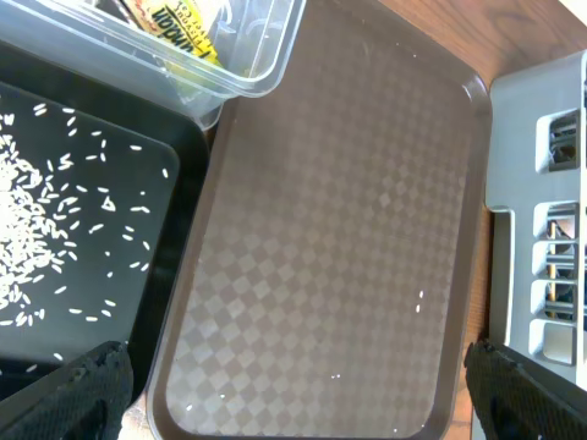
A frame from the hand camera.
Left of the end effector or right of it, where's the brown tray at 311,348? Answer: right
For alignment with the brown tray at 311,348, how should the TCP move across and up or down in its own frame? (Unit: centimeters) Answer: 1.2 centimeters right and 17.1 centimeters down
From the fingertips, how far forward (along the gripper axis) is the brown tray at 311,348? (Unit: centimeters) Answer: 18.2 centimeters
